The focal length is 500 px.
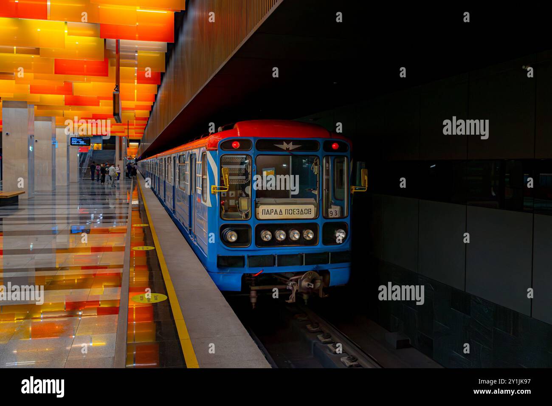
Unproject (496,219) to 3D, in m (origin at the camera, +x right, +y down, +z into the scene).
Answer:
(3.02, 0.22, 6.81)

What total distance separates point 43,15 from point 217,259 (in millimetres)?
7216

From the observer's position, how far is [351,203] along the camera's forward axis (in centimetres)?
830

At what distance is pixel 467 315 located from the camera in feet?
23.8

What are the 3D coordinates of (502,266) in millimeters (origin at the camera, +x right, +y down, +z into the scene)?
(3013, 852, 6633)

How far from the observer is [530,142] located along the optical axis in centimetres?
627

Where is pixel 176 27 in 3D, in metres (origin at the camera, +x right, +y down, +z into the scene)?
(-3.15, -5.53, 15.70)

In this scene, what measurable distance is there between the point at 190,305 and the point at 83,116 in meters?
28.9

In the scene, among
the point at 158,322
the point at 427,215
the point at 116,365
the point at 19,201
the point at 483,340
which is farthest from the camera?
the point at 19,201

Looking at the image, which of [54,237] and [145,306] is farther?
[54,237]

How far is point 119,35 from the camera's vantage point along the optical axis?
12.0 meters

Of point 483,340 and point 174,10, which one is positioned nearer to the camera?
point 483,340

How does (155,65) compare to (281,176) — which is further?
(155,65)

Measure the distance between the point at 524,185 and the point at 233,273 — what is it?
4.28 m

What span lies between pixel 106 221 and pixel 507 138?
42.5ft

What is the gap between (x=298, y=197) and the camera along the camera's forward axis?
8008 mm

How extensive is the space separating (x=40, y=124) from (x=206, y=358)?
30158 millimetres

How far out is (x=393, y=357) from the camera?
8383 mm

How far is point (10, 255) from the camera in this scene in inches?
406

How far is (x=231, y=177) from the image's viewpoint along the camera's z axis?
25.7ft

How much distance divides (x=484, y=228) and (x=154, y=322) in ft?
15.3

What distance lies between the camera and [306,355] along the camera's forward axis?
23.8 ft

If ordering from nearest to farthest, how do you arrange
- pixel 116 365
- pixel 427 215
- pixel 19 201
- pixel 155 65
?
pixel 116 365, pixel 427 215, pixel 155 65, pixel 19 201
